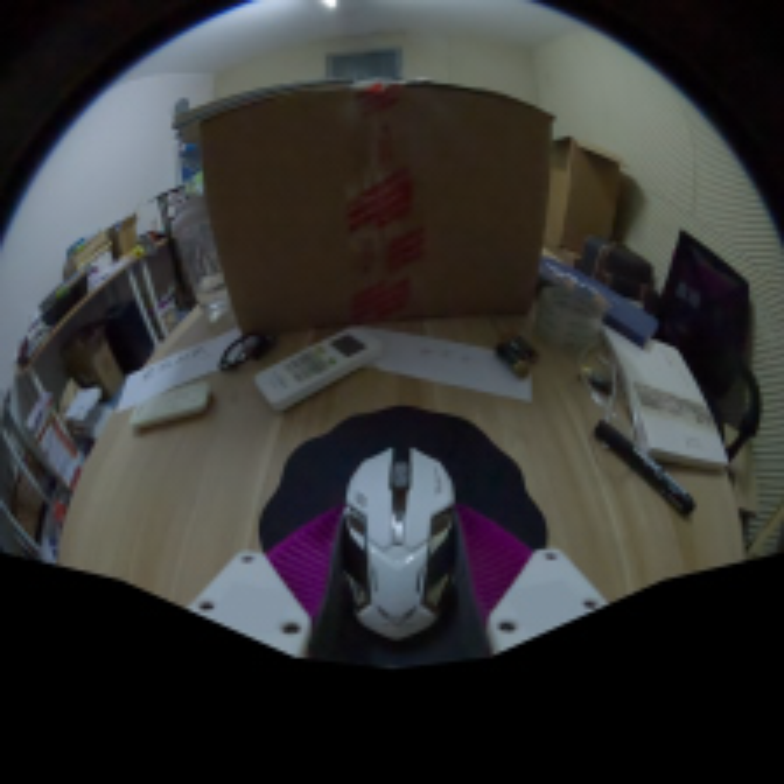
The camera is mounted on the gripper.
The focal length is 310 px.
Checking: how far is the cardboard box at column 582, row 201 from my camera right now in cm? about 137.2cm
